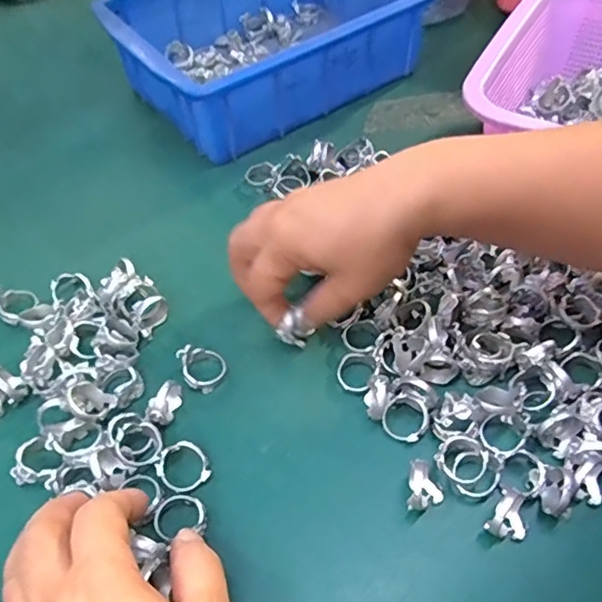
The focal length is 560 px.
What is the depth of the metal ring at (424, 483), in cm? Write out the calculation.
Edges: (420, 459), (420, 512)
Physical size ~ 2.8 cm
Apparent size = 512 - 459 = 53 px
Depth = focal length * physical size / apparent size = 560 * 2.8 / 53 = 29.6 cm
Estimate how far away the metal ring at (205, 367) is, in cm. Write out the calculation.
Edges: (180, 369), (227, 369)
Physical size ~ 2.8 cm
Apparent size = 227 - 180 = 47 px
Depth = focal length * physical size / apparent size = 560 * 2.8 / 47 = 33.4 cm
